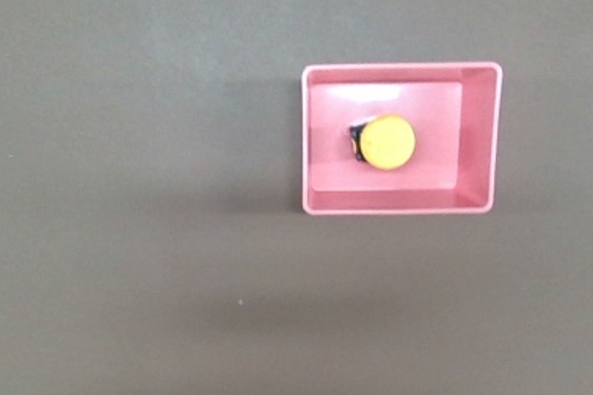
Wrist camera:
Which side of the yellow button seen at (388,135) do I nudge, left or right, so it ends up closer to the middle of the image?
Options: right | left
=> right
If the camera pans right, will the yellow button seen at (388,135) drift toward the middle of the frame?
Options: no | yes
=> yes
